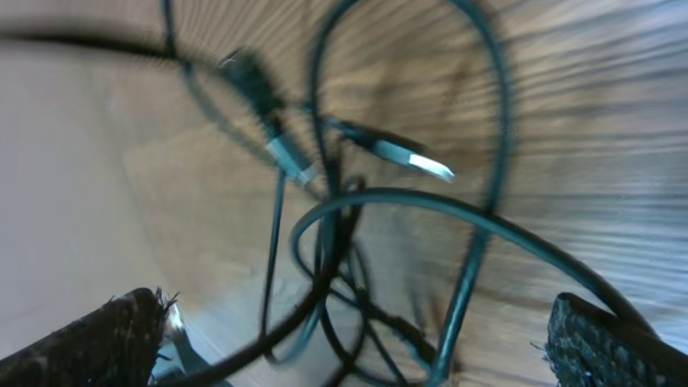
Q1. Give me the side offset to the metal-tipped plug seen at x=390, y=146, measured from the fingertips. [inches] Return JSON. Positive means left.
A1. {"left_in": -0.6}

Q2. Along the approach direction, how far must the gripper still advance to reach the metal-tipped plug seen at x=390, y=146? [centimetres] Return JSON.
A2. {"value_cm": 13.3}

